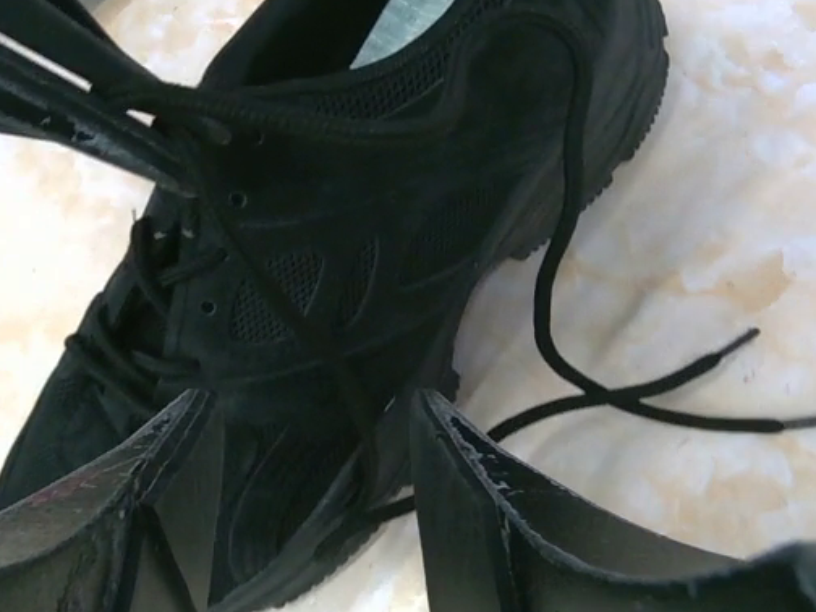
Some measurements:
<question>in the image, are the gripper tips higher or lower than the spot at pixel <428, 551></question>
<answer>higher</answer>
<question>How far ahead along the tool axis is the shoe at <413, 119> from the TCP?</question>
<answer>5.6 cm</answer>
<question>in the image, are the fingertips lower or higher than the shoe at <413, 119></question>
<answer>lower</answer>
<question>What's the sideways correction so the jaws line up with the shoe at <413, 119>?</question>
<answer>2.3 cm right</answer>
